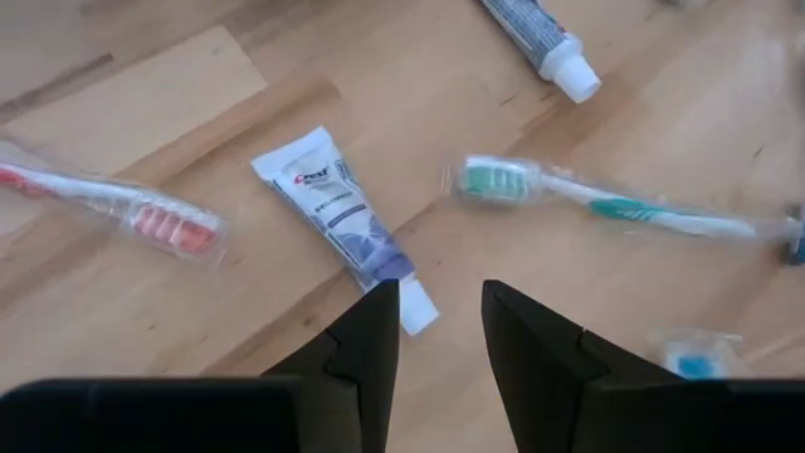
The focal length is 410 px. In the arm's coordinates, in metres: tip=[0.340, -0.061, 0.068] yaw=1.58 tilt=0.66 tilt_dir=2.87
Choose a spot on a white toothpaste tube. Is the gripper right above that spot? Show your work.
White toothpaste tube: pixel (303, 169)
Where the gripper would land: (402, 316)
Offset right in the picture ≈ -0.042 m
Offset up in the picture ≈ 0.062 m
Picture right, in the arm's axes = (cos(yaw), sin(yaw)) = (cos(1.58), sin(1.58)) = (-0.009, 1.000)
Picture up, in the arm's axes = (-sin(yaw), cos(yaw)) = (-1.000, -0.009)
Move = offset right × picture right + offset up × picture up = -0.042 × (-0.009, 1.000) + 0.062 × (-1.000, -0.009) = (-0.062, -0.043) m
Target = tip + move = (0.340, -0.061) + (-0.062, -0.043) = (0.278, -0.104) m
Distance to move = √((-0.062)² + (-0.043)²) = 0.075 m
Lined up (within 0.02 m)? 0.075 ≥ 0.02, so no
